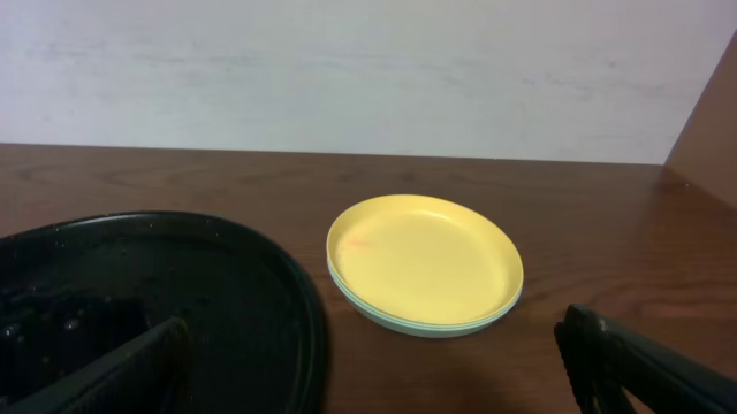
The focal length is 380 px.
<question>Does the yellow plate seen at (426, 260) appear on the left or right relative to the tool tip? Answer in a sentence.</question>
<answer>That's right.</answer>
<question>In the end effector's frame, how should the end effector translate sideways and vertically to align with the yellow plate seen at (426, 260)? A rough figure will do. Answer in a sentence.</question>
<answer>It's 0.06 m to the right and 0.13 m down.</answer>
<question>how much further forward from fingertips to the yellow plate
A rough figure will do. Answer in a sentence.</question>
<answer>The yellow plate is 0.25 m ahead.</answer>
